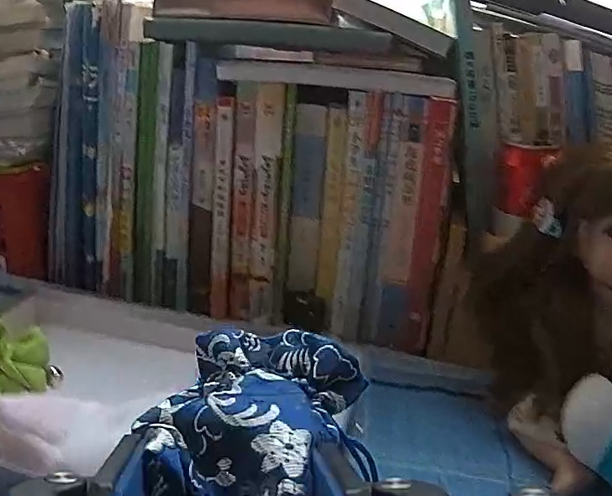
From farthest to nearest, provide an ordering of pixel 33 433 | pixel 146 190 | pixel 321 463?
pixel 146 190 → pixel 33 433 → pixel 321 463

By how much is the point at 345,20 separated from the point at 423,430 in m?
0.346

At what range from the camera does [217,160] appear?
0.558 meters

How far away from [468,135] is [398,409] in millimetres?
238

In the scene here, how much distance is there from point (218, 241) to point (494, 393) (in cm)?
28.3

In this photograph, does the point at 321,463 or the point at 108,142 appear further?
the point at 108,142

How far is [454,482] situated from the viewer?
387mm

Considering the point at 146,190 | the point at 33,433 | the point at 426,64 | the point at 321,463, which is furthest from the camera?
the point at 146,190

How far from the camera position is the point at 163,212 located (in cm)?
57.4

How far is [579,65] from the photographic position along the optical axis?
52.3 cm

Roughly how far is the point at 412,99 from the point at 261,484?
0.447 meters

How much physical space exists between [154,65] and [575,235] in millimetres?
377

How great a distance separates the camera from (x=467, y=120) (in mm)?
524

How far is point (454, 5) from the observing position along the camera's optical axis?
0.505 metres

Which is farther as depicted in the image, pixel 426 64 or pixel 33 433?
pixel 426 64

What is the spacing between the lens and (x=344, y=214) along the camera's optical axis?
572 mm

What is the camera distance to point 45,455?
1.007ft

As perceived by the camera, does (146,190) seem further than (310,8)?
Yes

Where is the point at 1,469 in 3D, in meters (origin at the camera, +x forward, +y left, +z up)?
(0.300, 0.166, -0.121)

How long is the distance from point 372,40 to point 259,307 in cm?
27.1

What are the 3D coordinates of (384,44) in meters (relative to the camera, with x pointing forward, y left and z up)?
(0.506, -0.068, 0.171)

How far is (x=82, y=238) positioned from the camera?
22.21 inches

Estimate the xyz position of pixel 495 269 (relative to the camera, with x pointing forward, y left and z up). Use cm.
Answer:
(47.2, -14.8, -1.5)
